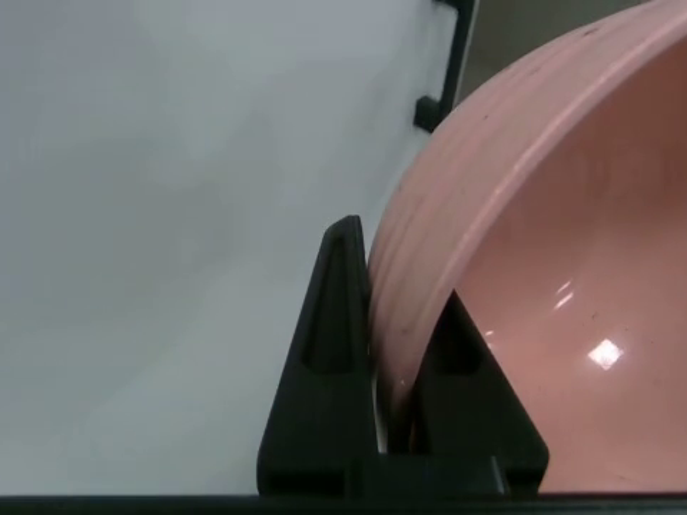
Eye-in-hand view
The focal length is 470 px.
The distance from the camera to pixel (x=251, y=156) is twenty-five centimetres.
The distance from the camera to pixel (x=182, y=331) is thirty centimetres.
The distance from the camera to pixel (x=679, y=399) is fifteen centimetres.
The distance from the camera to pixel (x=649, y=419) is fifteen centimetres.
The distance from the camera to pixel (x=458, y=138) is nine centimetres.
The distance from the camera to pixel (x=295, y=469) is six centimetres.
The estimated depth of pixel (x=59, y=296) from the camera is twenty-two centimetres.
